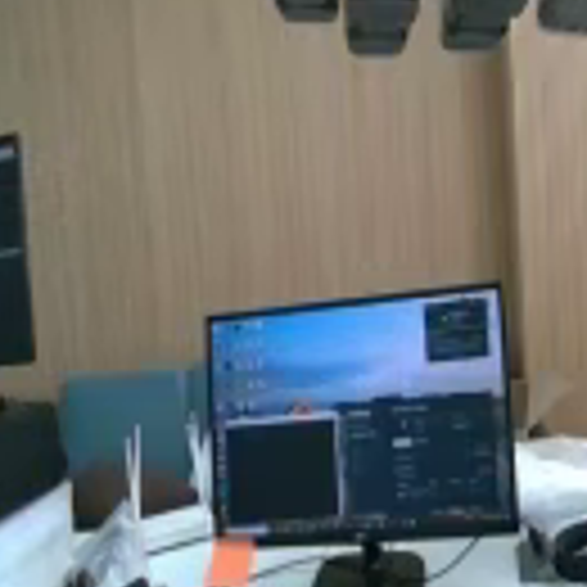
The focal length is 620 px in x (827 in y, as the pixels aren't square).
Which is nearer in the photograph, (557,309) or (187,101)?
(557,309)

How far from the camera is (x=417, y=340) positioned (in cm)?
104.8

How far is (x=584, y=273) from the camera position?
2387 millimetres

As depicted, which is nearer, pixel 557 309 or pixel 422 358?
pixel 422 358

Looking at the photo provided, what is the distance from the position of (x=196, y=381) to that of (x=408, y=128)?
47.77 inches

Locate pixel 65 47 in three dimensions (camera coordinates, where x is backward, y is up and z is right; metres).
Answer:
(-2.786, 0.801, -0.975)

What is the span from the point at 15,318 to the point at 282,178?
1652mm

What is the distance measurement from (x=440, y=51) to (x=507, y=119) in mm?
376

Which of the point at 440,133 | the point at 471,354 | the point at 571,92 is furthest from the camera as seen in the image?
the point at 440,133

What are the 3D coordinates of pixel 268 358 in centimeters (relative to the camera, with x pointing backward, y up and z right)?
(-112.2, -8.8, -4.2)

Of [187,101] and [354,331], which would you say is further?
[187,101]

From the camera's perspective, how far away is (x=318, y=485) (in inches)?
42.76

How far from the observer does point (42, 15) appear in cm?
278.5

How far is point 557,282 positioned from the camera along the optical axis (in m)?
2.40

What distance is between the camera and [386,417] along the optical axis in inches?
41.64

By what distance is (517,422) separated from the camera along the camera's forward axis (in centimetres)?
196.2

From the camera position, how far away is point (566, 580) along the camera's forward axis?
3.269 feet

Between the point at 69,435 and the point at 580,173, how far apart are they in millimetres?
2228

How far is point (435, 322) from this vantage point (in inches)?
40.96

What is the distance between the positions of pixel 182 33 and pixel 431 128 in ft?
3.66

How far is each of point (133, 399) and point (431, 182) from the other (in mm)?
1428

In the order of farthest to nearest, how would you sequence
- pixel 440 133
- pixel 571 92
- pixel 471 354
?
1. pixel 440 133
2. pixel 571 92
3. pixel 471 354

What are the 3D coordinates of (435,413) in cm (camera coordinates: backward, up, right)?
(-103.3, -15.3, 24.2)
